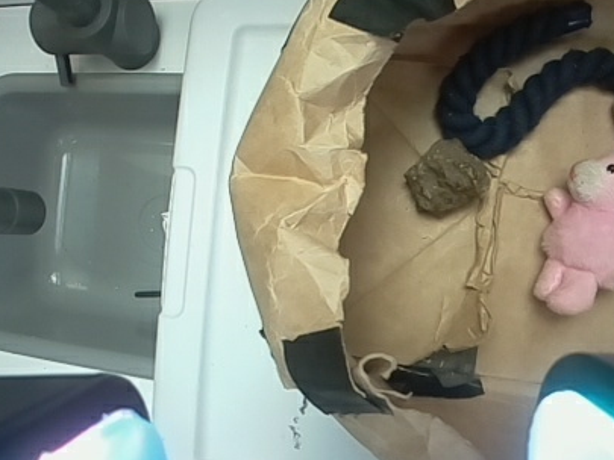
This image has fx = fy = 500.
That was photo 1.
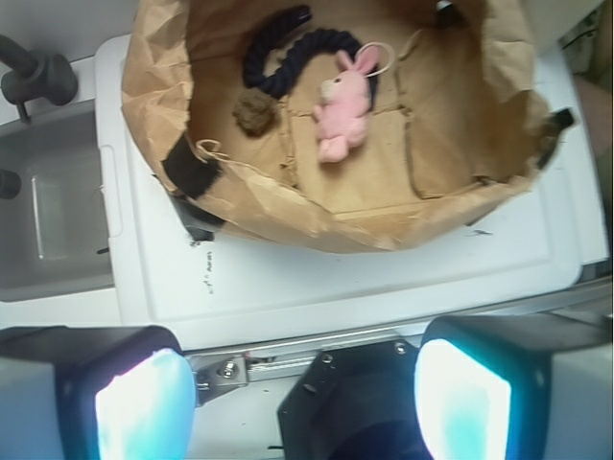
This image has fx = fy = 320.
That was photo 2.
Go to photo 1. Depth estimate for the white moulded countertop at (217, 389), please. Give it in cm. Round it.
27 centimeters.
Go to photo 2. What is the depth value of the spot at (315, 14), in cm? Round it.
Approximately 27 centimeters.
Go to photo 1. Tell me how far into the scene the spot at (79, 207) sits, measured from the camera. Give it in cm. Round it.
About 38 centimeters.
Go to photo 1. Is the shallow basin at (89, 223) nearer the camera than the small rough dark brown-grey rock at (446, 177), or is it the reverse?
the small rough dark brown-grey rock
